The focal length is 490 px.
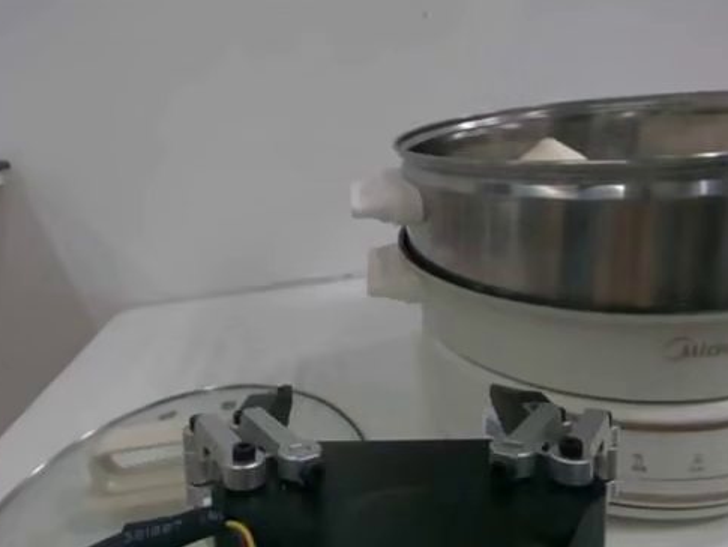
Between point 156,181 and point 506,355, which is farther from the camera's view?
point 156,181

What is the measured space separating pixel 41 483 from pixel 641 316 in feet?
1.44

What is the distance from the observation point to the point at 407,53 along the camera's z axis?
59.3 centimetres

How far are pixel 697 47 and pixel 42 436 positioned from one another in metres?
0.83

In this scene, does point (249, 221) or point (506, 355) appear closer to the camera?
point (506, 355)

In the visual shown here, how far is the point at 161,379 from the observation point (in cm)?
50.6

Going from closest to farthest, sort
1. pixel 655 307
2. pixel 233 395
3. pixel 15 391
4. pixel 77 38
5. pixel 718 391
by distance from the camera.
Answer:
pixel 655 307 < pixel 718 391 < pixel 233 395 < pixel 77 38 < pixel 15 391

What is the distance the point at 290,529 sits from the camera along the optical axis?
140 mm

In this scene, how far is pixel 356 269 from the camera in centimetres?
69.4

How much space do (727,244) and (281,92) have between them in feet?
1.68

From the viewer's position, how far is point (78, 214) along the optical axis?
2.116 feet

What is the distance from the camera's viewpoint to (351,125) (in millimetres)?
622

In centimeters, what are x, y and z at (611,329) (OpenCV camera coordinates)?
(12.4, 2.8, 24.5)

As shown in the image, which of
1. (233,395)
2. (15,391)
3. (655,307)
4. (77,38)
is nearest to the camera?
(655,307)

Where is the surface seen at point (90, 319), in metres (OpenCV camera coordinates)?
(-0.387, 0.065, 0.696)

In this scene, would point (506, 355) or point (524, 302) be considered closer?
point (524, 302)

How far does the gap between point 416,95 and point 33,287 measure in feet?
1.89

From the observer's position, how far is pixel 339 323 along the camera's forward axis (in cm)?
57.2

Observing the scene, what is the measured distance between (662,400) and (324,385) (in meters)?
0.29

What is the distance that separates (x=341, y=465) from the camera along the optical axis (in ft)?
0.55

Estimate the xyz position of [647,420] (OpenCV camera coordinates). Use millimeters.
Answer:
(152, 78, 260)

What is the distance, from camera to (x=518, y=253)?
10.02 inches

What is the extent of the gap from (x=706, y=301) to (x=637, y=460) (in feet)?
0.33
